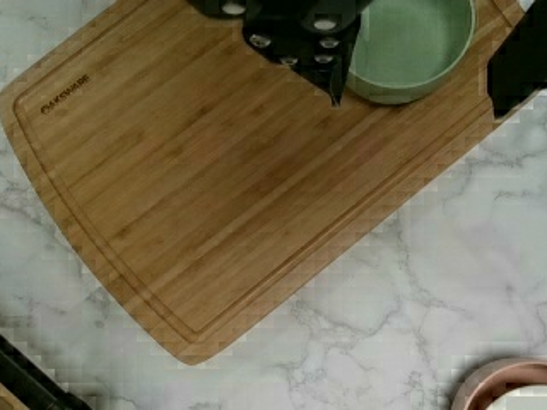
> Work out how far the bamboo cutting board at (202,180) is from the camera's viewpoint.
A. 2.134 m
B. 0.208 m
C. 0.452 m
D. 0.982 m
C.
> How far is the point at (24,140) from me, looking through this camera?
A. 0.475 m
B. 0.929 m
A.
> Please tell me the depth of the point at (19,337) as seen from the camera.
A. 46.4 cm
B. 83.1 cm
A.
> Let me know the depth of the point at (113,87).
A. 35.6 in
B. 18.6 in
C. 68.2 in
B.
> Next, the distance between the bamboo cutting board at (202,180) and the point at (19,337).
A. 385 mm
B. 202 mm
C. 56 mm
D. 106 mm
B.
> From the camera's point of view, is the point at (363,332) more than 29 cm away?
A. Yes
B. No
A.
